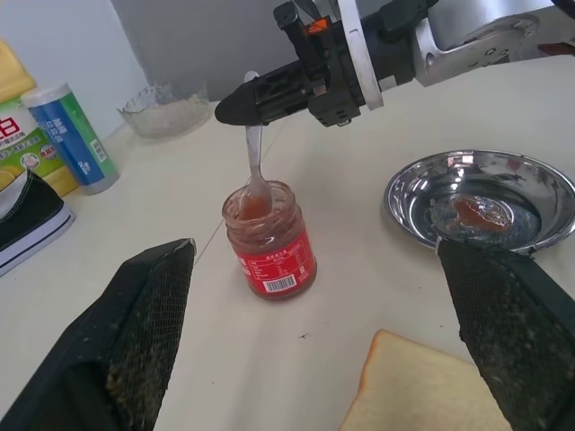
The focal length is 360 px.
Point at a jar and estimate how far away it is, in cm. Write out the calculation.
Pixel: (270, 244)
Edges: (235, 251), (305, 230)
Span in the image = sqrt((305 - 235)^2 + (251 - 230)^2) = 73 px
Actual span: about 5.2 cm
Depth = focal length * actual span / span in the image = 360 * 5.2 / 73 = 25.6 cm
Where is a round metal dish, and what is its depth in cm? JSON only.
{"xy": [498, 197], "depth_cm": 30.2}
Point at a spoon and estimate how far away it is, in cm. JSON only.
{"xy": [256, 199], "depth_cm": 25.3}
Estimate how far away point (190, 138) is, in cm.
60.0
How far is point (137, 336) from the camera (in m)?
0.063
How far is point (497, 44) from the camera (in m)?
0.205
